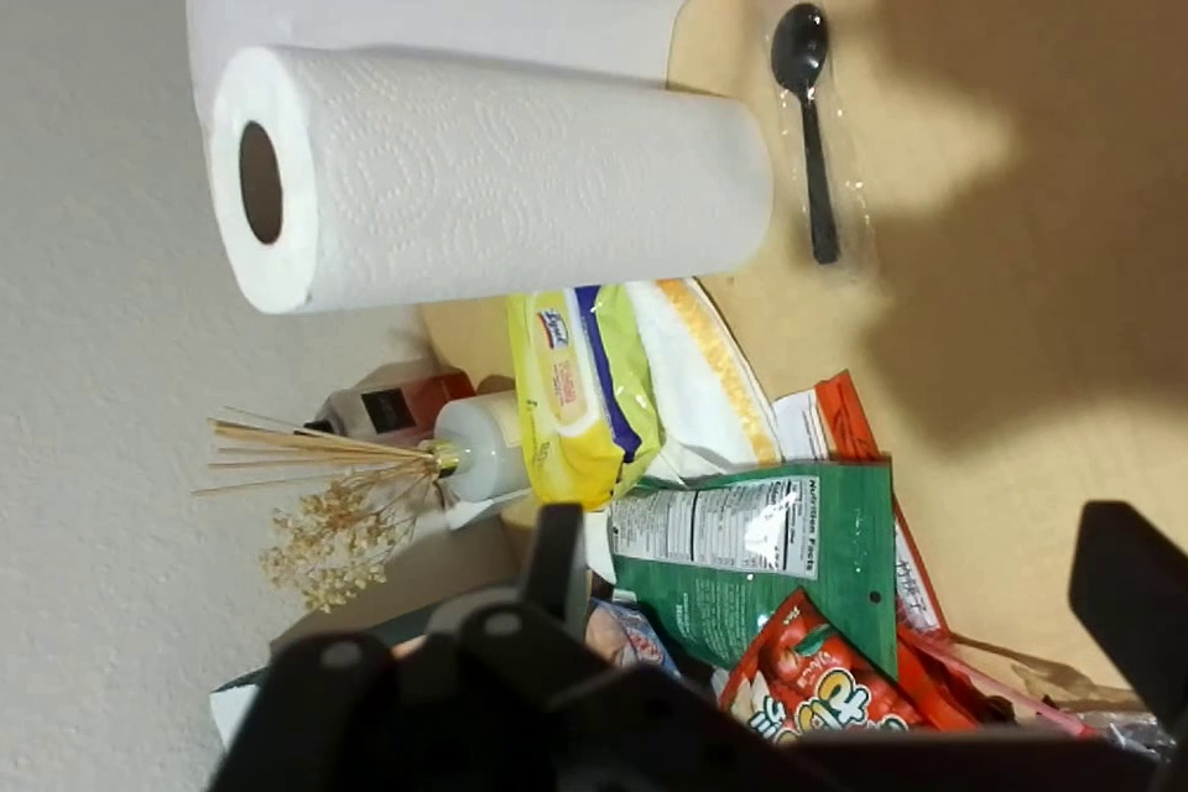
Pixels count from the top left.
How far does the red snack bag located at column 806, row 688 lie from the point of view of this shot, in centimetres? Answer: It's roughly 50.8 centimetres from the lens.
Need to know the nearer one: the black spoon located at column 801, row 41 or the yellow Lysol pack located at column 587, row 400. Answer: That's the black spoon.
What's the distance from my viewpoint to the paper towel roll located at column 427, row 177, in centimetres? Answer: It's roughly 36.0 centimetres from the lens.
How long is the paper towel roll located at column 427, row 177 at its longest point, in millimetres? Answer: Somewhere around 284 millimetres.
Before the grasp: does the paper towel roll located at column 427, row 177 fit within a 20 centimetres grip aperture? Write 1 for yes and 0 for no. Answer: 1
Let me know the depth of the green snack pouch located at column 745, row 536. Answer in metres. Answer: It's 0.536 metres away.
